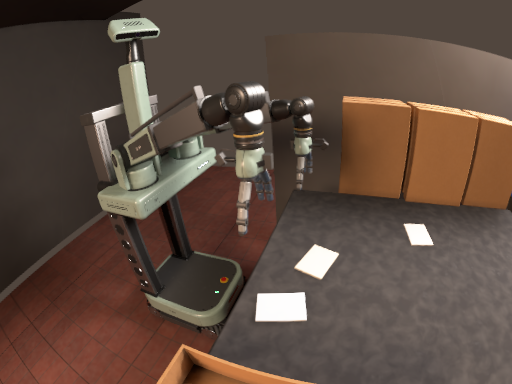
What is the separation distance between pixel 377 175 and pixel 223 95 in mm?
923

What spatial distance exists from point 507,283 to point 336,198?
34.60 inches

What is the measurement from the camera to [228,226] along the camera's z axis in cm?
235.6

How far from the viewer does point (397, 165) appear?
3.419 feet

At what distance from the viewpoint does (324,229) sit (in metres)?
0.963

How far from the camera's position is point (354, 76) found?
4.368ft

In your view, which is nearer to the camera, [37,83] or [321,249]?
[321,249]

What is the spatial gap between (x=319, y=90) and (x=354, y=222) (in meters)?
0.902

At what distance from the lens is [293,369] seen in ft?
1.562

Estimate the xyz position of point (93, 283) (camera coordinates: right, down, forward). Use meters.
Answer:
(-1.370, 0.771, 1.688)

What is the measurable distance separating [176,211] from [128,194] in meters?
0.600

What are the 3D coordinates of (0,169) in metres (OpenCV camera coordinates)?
(-2.447, -0.215, 1.470)

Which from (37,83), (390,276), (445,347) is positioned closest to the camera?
(445,347)

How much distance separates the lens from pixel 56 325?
49.31 inches

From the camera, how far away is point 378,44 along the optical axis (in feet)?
3.877

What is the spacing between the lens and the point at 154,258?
1982mm

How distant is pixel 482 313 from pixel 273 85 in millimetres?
1620

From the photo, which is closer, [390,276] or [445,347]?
[445,347]

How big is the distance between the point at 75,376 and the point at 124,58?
3.572 metres

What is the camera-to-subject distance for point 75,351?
43.23 inches

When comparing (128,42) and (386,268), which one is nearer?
(386,268)

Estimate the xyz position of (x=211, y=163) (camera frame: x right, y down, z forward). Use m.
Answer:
(-0.230, -0.148, 1.268)

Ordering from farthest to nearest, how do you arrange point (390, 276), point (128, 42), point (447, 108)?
point (447, 108) > point (128, 42) > point (390, 276)
